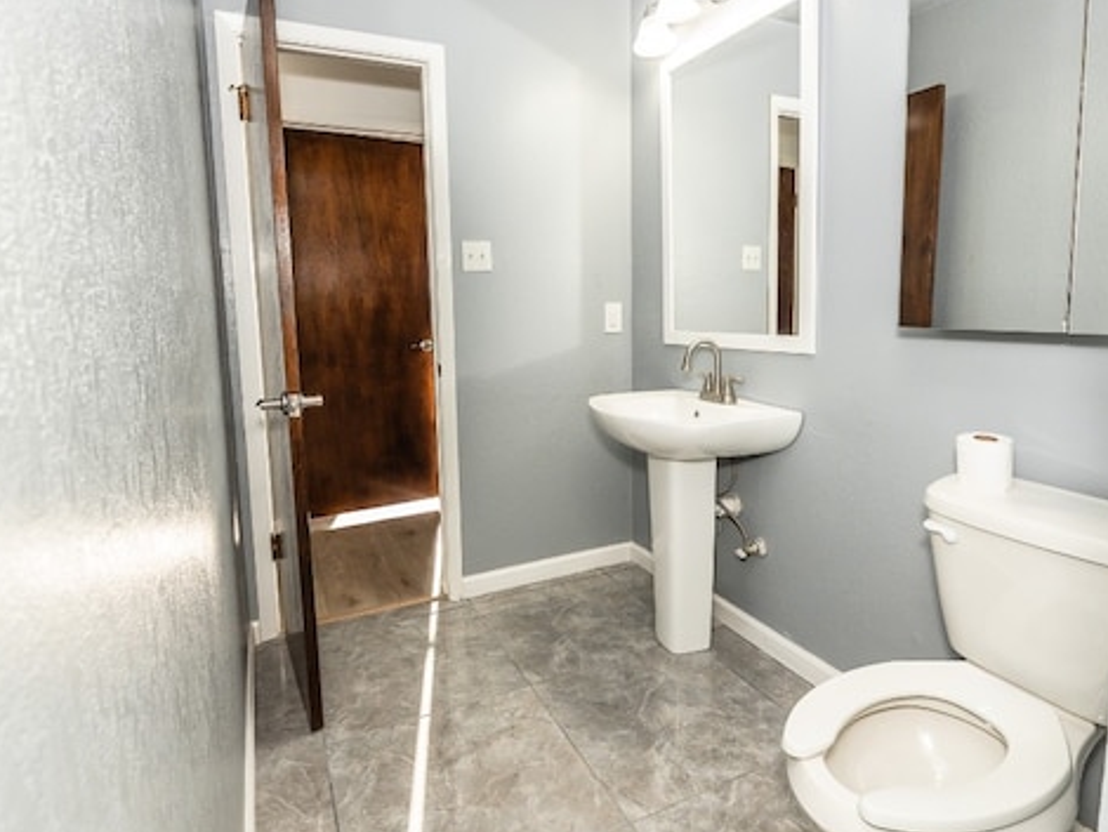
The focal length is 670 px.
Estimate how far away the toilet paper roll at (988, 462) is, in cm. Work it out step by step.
Edge pixels: (985, 432), (985, 491)
Actual span: about 11.3 cm
Span in the image = 491 - 432 = 59 px
Distance from the camera = focal length * actual span / span in the image = 670 * 11.3 / 59 = 128.3 cm
